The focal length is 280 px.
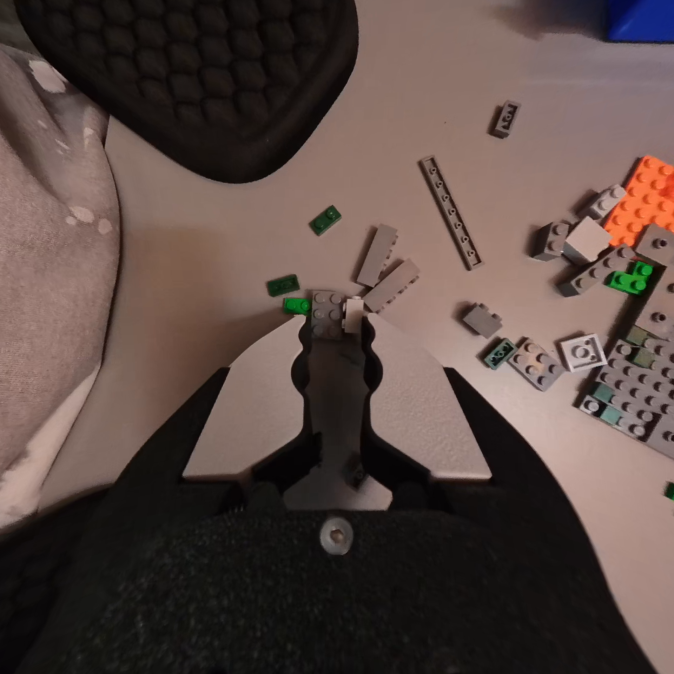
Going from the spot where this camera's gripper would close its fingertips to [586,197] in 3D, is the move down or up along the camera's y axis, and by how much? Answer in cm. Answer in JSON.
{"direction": "up", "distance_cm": 6.4}

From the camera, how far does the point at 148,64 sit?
0.140 meters

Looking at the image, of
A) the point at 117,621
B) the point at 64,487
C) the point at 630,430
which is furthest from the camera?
the point at 64,487

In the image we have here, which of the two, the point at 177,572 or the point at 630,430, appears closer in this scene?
the point at 177,572

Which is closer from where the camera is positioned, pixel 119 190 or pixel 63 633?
pixel 63 633

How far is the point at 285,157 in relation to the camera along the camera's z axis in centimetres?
15.3

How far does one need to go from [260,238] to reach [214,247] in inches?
1.05

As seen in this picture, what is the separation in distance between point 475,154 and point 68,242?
209 mm

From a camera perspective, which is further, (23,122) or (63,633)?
(23,122)

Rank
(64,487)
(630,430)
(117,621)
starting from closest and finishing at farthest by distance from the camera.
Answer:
(117,621) < (630,430) < (64,487)

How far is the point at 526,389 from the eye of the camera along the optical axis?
5.81 inches

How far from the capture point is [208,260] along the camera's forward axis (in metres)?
0.159

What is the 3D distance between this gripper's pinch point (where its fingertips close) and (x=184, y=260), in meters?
0.094

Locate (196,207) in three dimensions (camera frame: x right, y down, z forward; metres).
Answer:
(-0.079, -0.073, 0.159)

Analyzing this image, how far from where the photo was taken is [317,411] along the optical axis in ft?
0.505

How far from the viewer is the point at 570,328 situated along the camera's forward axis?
14.7cm

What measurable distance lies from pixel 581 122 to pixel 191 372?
0.812 feet

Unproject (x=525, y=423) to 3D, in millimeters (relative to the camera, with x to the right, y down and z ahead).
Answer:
(98, 45, 147)

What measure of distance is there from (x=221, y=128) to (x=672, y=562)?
311 millimetres

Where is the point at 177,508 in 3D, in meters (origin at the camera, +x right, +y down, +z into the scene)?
(-0.032, 0.035, 0.057)

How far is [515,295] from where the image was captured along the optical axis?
148 mm

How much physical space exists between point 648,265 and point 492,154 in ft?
0.316

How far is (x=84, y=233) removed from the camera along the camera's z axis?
138mm

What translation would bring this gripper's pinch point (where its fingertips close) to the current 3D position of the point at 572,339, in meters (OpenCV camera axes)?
(0.121, 0.010, 0.001)

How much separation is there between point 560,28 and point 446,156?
88 mm

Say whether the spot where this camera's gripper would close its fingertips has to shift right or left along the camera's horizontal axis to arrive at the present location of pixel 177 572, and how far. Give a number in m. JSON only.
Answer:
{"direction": "left", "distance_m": 0.026}

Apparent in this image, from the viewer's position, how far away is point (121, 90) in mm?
143
